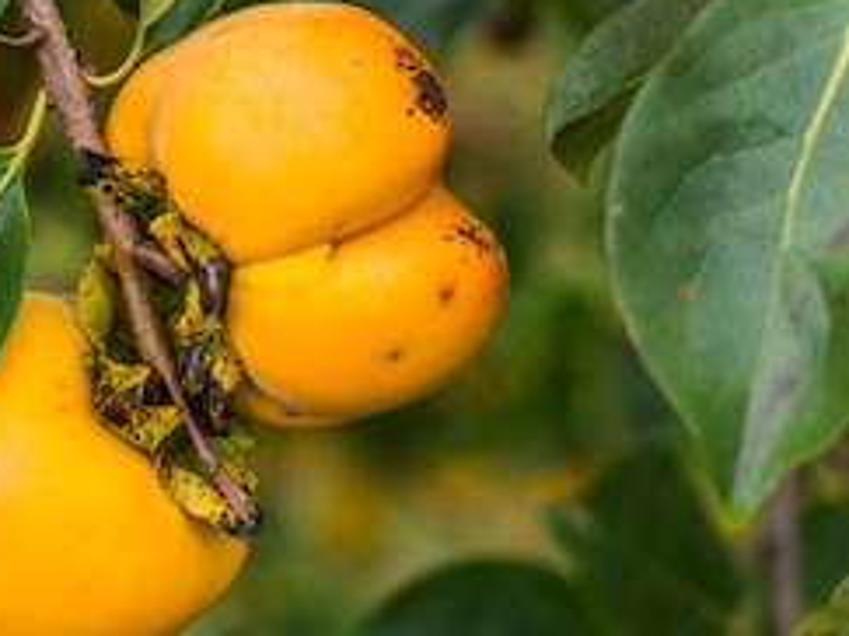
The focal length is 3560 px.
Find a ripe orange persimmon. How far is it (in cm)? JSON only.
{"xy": [319, 204], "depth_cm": 63.7}
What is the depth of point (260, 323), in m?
0.640
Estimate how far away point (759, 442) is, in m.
0.582
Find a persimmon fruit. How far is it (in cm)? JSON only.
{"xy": [40, 522], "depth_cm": 63.3}
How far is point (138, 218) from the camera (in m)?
0.649
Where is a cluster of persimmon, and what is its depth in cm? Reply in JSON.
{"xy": [239, 316], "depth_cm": 64.4}
